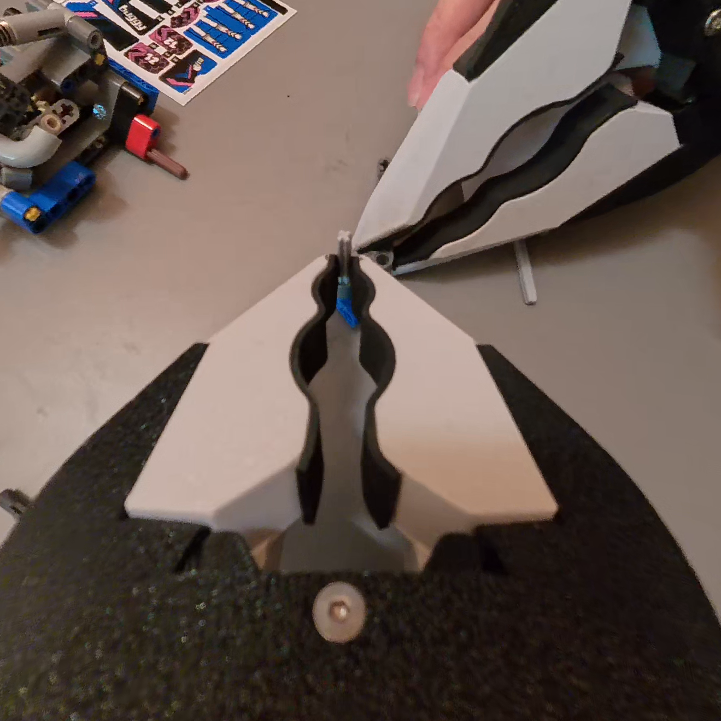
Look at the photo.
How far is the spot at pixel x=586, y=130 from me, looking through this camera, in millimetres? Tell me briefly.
Along the camera's viewing axis, the spot at pixel x=586, y=130 is 129 millimetres out.
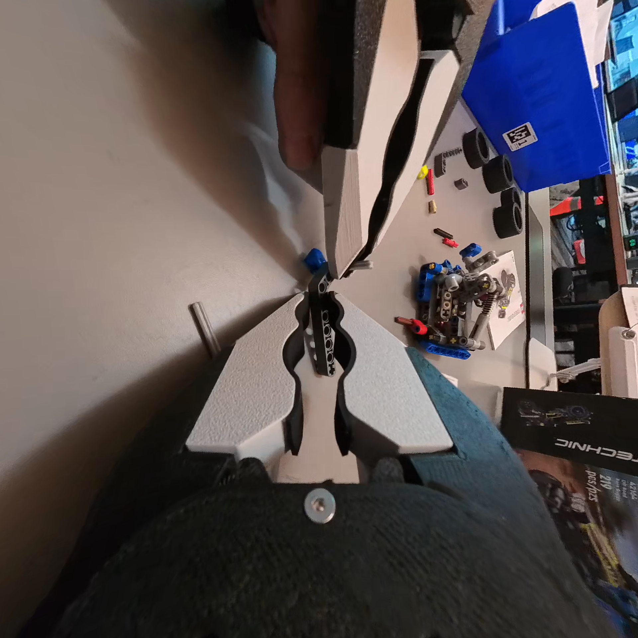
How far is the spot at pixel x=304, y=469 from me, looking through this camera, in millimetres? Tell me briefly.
Along the camera's viewing axis, the spot at pixel x=304, y=469 is 146 millimetres out.
